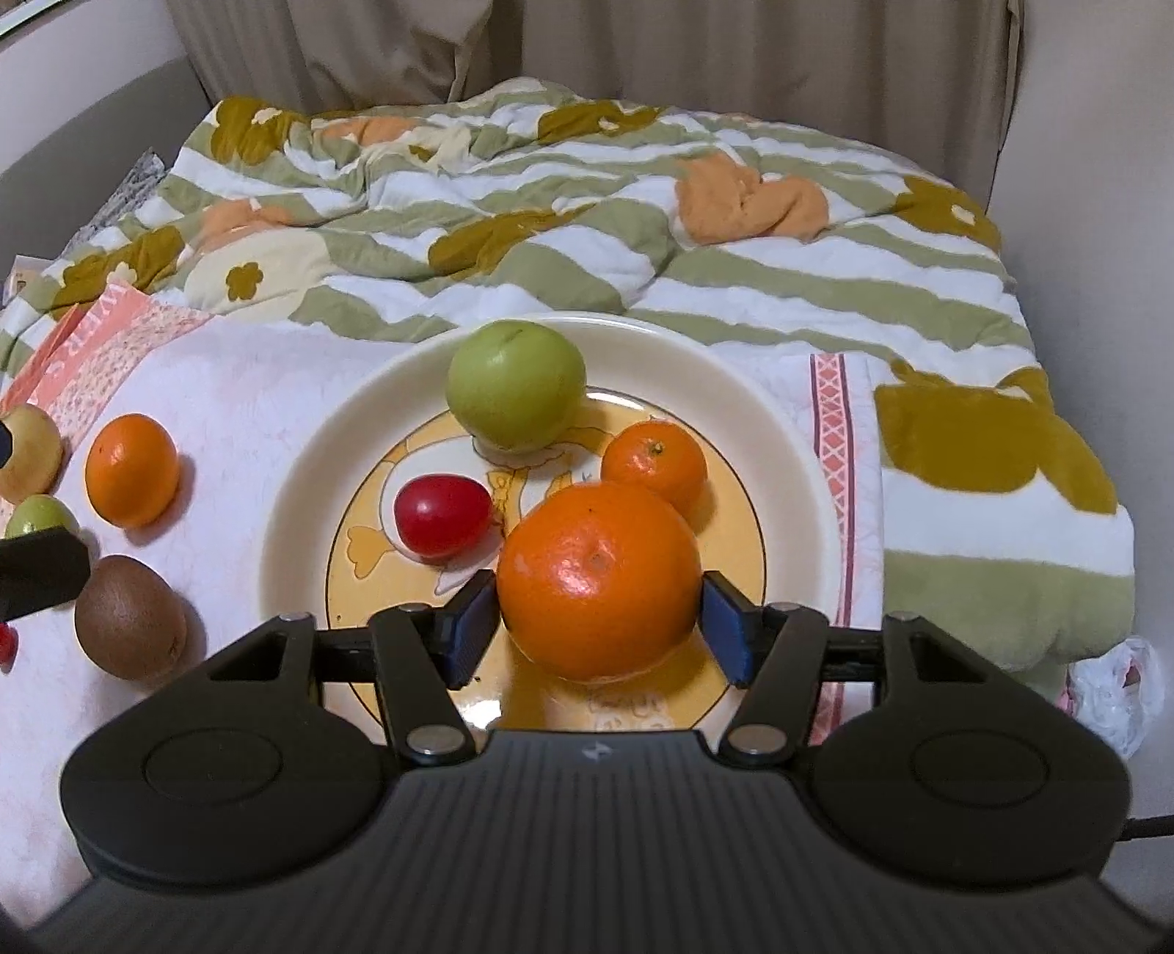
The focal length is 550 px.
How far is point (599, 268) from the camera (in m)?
0.570
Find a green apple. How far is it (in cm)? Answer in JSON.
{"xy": [515, 376], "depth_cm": 19.1}
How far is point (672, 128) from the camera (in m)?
0.847
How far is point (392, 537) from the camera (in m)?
0.202
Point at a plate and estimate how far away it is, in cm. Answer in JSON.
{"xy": [764, 525], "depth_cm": 18.9}
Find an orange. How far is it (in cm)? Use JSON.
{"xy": [601, 568], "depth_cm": 12.0}
